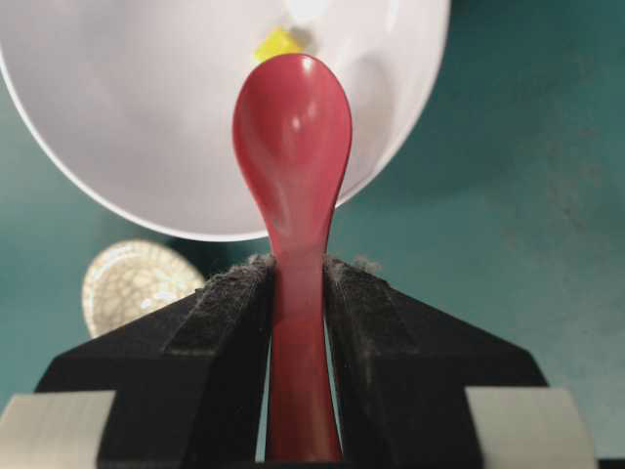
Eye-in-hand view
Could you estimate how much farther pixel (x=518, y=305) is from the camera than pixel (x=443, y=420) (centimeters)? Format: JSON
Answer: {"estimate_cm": 19}
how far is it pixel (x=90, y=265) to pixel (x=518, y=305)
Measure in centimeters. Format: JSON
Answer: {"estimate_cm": 20}
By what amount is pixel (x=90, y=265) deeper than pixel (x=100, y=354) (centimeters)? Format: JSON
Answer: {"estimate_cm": 23}
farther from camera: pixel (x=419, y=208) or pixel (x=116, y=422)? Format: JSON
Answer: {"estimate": "pixel (x=419, y=208)"}
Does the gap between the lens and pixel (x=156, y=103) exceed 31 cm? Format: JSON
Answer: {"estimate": false}
